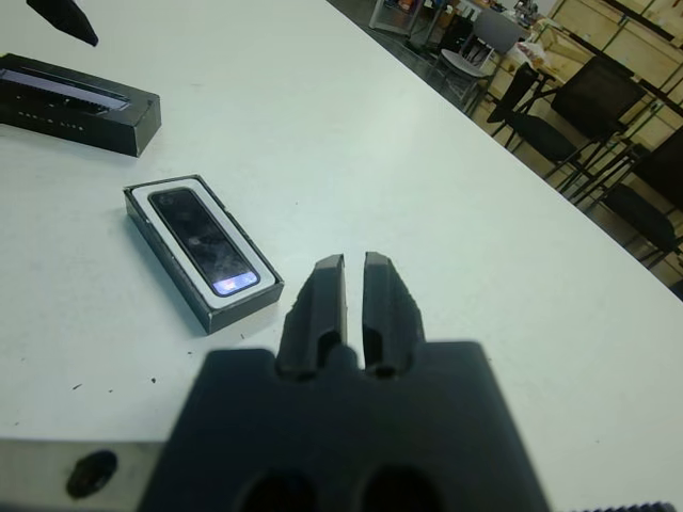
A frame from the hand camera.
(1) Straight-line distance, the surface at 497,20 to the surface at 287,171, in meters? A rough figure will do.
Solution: 3.59
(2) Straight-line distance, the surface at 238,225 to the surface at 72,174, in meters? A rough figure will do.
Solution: 0.12
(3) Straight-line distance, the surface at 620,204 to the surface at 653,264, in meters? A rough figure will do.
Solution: 0.45
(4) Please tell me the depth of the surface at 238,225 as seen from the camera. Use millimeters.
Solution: 213
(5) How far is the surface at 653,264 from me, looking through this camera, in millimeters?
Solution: 2047
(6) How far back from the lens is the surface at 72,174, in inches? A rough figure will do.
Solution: 8
